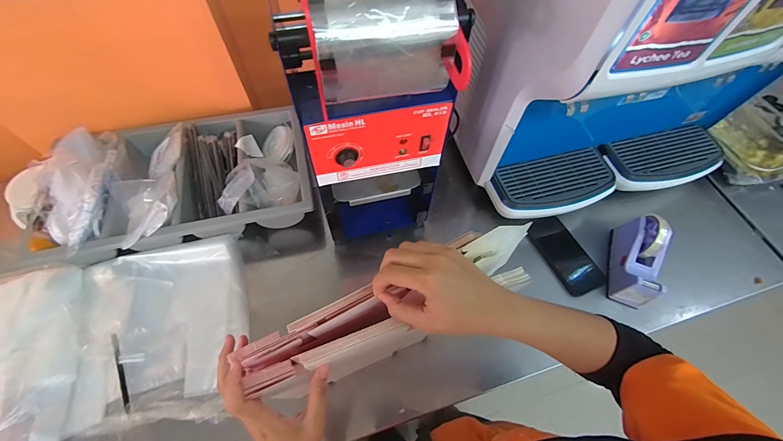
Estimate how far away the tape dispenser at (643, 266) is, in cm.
64.3
